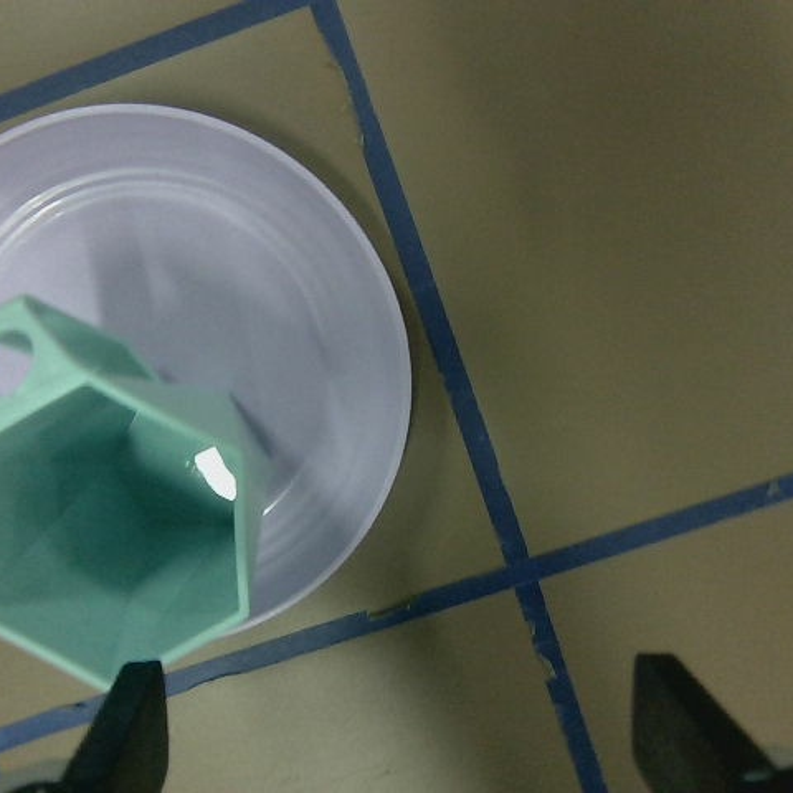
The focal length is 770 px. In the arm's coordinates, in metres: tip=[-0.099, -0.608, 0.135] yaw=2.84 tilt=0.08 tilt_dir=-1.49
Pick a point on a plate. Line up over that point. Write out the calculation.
Plate: pixel (298, 281)
Where the gripper would land: (380, 528)
Error right in the image ~ -0.029 m
Error up in the image ~ 0.098 m
Image right, in the arm's axes = (cos(yaw), sin(yaw)) = (cos(2.84), sin(2.84)) = (-0.955, 0.297)
Image up, in the arm's axes = (-sin(yaw), cos(yaw)) = (-0.297, -0.955)
Move = error right * image right + error up * image up = -0.029 * (-0.955, 0.297) + 0.098 * (-0.297, -0.955) = (-0.001, -0.102) m
New position = tip + move = (-0.099, -0.608) + (-0.001, -0.102) = (-0.100, -0.710) m
Length of the move = sqrt((-0.001)**2 + (-0.102)**2) = 0.102 m
Lined up to begin with (within 0.02 m)? 0.102 >= 0.02, so no
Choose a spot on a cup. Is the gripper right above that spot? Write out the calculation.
Cup: pixel (99, 512)
Where the gripper would land: (380, 528)
Error right in the image ~ -0.103 m
Error up in the image ~ 0.013 m
Image right, in the arm's axes = (cos(yaw), sin(yaw)) = (cos(2.84), sin(2.84)) = (-0.955, 0.297)
Image up, in the arm's axes = (-sin(yaw), cos(yaw)) = (-0.297, -0.955)
Move = error right * image right + error up * image up = -0.103 * (-0.955, 0.297) + 0.013 * (-0.297, -0.955) = (0.095, -0.043) m
New position = tip + move = (-0.099, -0.608) + (0.095, -0.043) = (-0.004, -0.651) m
Length of the move = sqrt(0.095**2 + (-0.043)**2) = 0.104 m
Lined up (within 0.02 m)? 0.104 >= 0.02, so no
